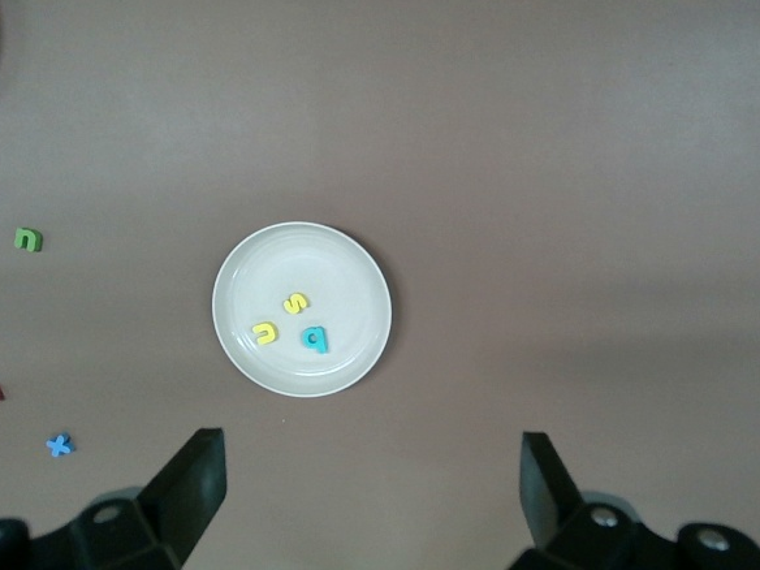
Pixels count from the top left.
the beige plate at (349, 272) axial distance ahead of gripper: 40.0cm
L/R of the beige plate w.r.t. gripper: left
